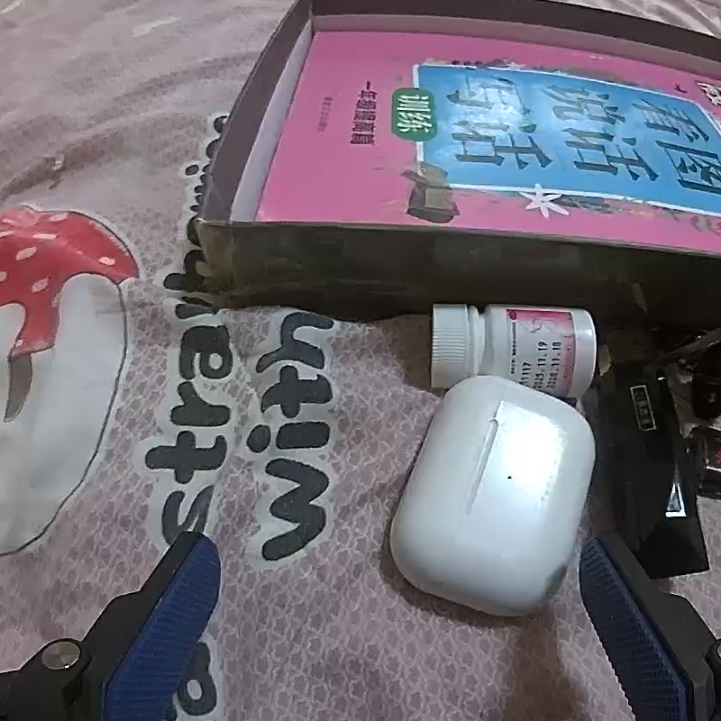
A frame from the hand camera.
**Question:** If you kept only the pixel columns with index above width / 2, would the pink book still be visible? Format: JSON
**Answer:** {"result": "yes"}

**Question:** Which of the white pill bottle seen at x=514, y=346 or the pink book sits with a smaller gap to the image's upper border? Format: JSON
**Answer:** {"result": "the pink book"}

**Question:** If the camera had to dodge the shallow cardboard box seen at x=487, y=278, which way should it dodge, left or right? Format: JSON
**Answer:** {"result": "left"}

